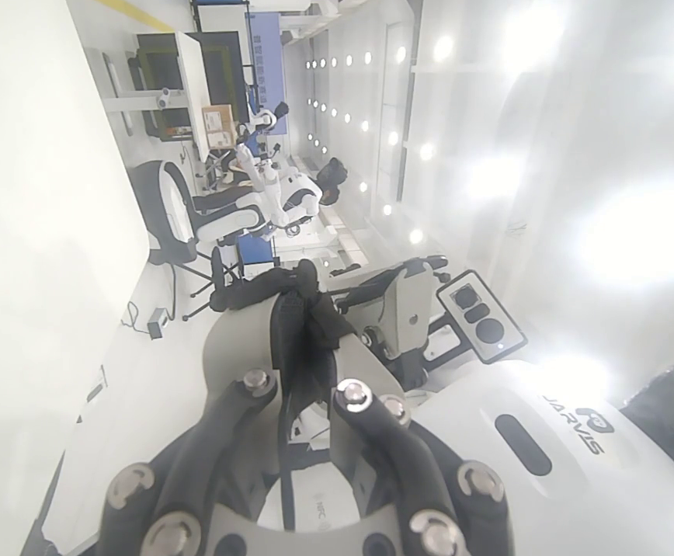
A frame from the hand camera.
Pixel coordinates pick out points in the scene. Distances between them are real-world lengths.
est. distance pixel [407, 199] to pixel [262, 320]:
6.32 meters
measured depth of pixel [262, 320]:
0.11 meters
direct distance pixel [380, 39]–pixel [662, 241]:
5.24 meters
